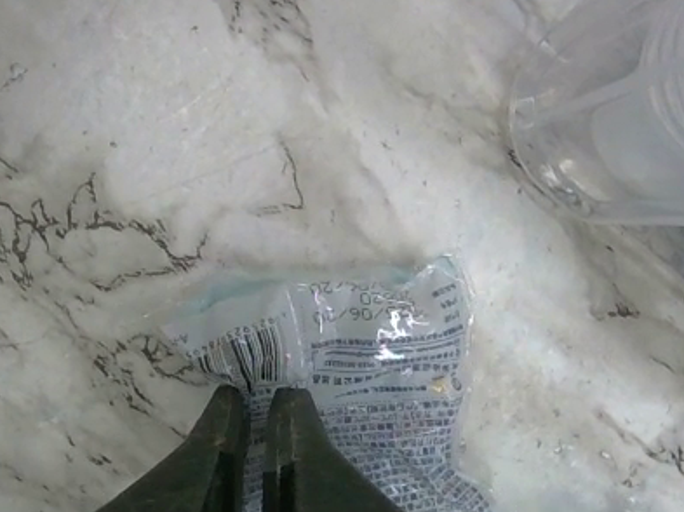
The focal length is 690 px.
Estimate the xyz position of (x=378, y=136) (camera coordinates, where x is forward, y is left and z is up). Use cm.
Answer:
(16.1, -0.8, 2.7)

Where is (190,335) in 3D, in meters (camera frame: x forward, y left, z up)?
(0.151, 0.034, -0.018)

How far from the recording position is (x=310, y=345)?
0.485 feet

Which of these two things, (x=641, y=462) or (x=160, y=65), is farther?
(x=641, y=462)

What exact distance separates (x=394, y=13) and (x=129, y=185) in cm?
7.1

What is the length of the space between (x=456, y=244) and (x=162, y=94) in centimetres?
7.6

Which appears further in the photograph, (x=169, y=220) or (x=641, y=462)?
(x=641, y=462)

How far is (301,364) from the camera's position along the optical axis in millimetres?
147

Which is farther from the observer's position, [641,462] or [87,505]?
[641,462]

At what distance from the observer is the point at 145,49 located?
0.499 ft

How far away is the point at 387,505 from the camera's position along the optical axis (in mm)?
82

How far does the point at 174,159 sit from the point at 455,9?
0.237 feet

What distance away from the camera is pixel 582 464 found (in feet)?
0.56

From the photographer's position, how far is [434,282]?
0.527 ft

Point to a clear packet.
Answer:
(361,336)

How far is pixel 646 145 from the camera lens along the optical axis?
0.14 meters

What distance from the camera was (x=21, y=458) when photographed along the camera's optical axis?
150 millimetres
